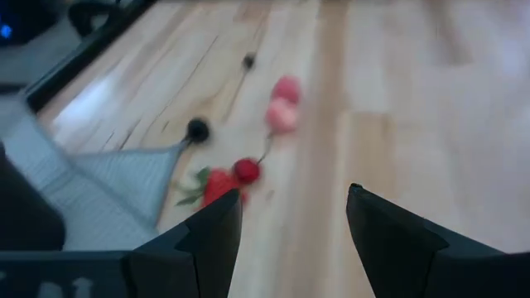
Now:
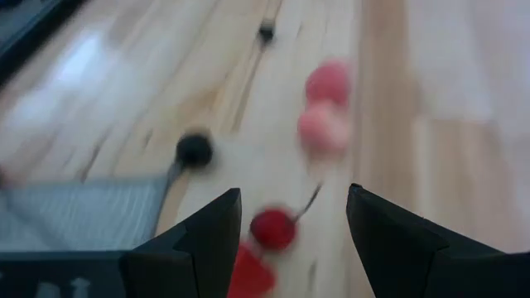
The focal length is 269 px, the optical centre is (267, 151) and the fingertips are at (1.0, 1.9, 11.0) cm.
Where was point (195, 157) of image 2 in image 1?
[198, 132]
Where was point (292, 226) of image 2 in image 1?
[257, 167]
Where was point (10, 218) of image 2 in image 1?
[73, 175]
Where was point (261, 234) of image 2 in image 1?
[239, 172]
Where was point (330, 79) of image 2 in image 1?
[286, 86]
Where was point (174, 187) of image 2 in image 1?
[183, 154]
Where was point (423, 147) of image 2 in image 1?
[345, 129]
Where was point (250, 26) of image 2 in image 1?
[238, 58]
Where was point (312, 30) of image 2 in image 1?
[282, 59]
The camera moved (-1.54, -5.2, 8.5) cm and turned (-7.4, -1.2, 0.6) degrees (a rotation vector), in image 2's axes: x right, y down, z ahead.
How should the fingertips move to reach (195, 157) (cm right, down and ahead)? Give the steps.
Same point in image 1: (198, 132)
Lens distortion: small
With the camera's turn undone = (198, 132) rotated by (7.4, 1.2, -0.6) degrees = (202, 97)
Shift in y = 97 - 157 = -60 px
Pixels from centre = 97 - 151 = -54 px
Depth = (focal length * move down - pixels from centre * move ahead) / shift = (269 * (-5.2) - (-54) * 8.5) / (-60) = (-1398.8 - (-459)) / (-60) = -939.8 / (-60) = 15.7 cm
Right of the camera = (x - centre x) * depth / focal length = (195 - 267) * 15.7 / 269 = -4.2 cm
Down from the camera = (y - centre y) * depth / focal length = (157 - 151) * 15.7 / 269 = 0.4 cm
From the fingertips = (right, down, depth) - fingertips = (-4.2, 0.4, 15.7) - (1.0, 1.9, 11.0) = (-5.2, -1.5, 4.7) cm
Between the fingers? no
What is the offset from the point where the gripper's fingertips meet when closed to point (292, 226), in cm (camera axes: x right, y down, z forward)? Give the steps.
Same point in image 1: (257, 167)
Lens distortion: small
With the camera's turn undone = (257, 167) rotated by (7.4, 1.2, -0.6) degrees = (263, 132)
Shift in y = 132 - 226 = -94 px
Pixels from centre = 132 - 151 = -19 px
Depth = (focal length * move down - pixels from centre * move ahead) / shift = (269 * (-5.2) - (-19) * 8.5) / (-94) = (-1398.8 - (-161.5)) / (-94) = -1237.3 / (-94) = 13.2 cm
Right of the camera = (x - centre x) * depth / focal length = (292 - 267) * 13.2 / 269 = 1.2 cm
Down from the camera = (y - centre y) * depth / focal length = (226 - 151) * 13.2 / 269 = 3.7 cm
From the fingertips = (right, down, depth) - fingertips = (1.2, 3.7, 13.2) - (1.0, 1.9, 11.0) = (0.2, 1.8, 2.2) cm
Between the fingers? no
